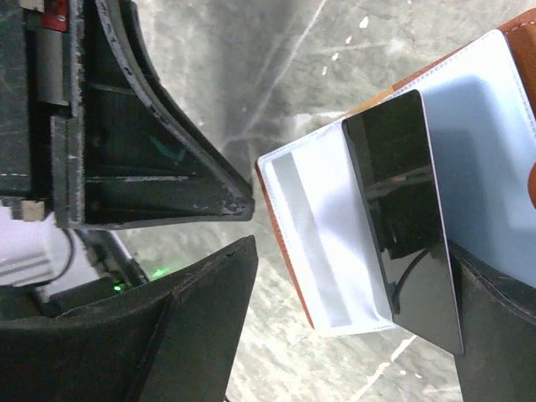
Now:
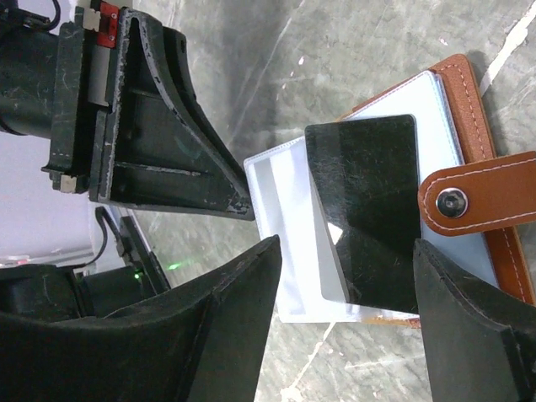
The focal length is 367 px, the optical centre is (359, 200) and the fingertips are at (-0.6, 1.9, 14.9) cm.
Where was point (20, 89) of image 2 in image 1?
out of view
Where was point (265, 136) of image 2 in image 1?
[305, 121]
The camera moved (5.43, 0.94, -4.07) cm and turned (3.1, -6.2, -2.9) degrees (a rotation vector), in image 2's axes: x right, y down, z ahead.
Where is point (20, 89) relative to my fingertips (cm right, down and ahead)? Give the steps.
In image 1: out of view, so can't triangulate
Depth ≈ 17.6 cm
Right of the camera ≈ -16.5 cm
Down from the camera ≈ -5.4 cm
Offset = (right, down, depth) − fingertips = (-16.5, -5.4, 17.6) − (-0.6, 1.9, 14.9) = (-15.9, -7.3, 2.7) cm
Between the fingers? no
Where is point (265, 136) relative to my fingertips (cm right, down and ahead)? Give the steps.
In image 1: (305, 121)
Lens distortion: small
Corrected for the turn = (305, 121) rotated by (-3.1, 6.2, 2.9) degrees = (349, 141)
Disparity in x = 349 − 265 = 84 px
Pixels from centre = 349 − 359 = -10 px
Depth = (focal length × move right − pixels from centre × move ahead) ÷ disparity = (367 × 5.43 − (-10) × (-4.07)) ÷ 84 = (1992.81 − 40.7) ÷ 84 = 1952.11 ÷ 84 = 23.2 cm
Right of the camera = (x − centre x) × depth ÷ focal length = (265 − 359) × 23.2 ÷ 367 = -5.9 cm
Down from the camera = (y − centre y) × depth ÷ focal length = (136 − 200) × 23.2 ÷ 367 = -4.0 cm
Offset = (right, down, depth) − fingertips = (-5.9, -4.0, 23.2) − (-0.6, 1.9, 14.9) = (-5.3, -5.9, 8.3) cm
Between the fingers? no
